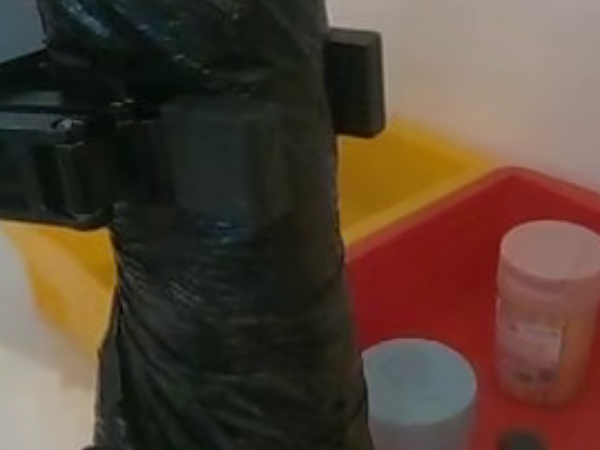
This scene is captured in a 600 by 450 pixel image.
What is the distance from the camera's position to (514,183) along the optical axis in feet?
1.641

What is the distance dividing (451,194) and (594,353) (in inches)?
4.46

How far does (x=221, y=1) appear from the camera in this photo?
0.140m

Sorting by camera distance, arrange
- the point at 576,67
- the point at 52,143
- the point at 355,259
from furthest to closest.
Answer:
the point at 576,67, the point at 355,259, the point at 52,143

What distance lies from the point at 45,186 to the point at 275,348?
0.052 m

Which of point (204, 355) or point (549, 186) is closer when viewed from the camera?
point (204, 355)

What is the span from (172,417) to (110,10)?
7.7 cm

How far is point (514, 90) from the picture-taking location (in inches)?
20.33

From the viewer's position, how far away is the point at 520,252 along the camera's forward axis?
1.346 feet

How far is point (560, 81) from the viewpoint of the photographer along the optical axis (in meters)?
0.492

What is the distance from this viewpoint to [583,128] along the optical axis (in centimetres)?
49.1

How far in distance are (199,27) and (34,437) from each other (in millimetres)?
349

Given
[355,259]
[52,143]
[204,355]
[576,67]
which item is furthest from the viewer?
[576,67]

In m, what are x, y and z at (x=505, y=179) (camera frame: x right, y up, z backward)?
(0.115, 0.025, -0.498)

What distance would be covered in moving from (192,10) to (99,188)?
0.032 metres

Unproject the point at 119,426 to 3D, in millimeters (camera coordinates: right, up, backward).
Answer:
(-37, -41, -176)

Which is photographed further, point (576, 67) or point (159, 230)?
point (576, 67)

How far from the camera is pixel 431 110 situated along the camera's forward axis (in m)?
0.568

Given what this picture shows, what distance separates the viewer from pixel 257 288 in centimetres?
15.6

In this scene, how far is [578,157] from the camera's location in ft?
1.638

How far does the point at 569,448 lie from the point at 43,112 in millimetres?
340

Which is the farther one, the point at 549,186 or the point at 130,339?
the point at 549,186

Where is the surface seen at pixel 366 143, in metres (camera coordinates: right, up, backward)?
(0.043, 0.052, -0.577)
